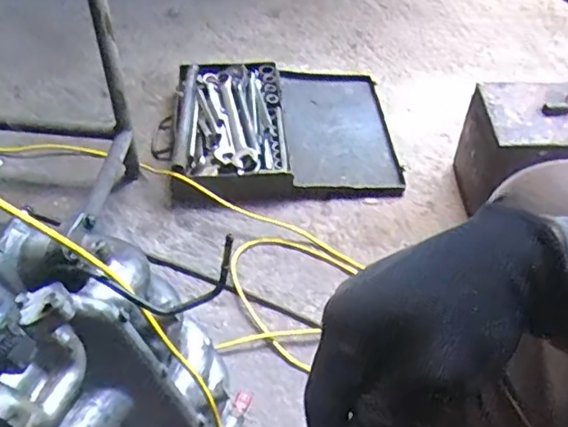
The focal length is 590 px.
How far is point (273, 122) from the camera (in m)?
1.08
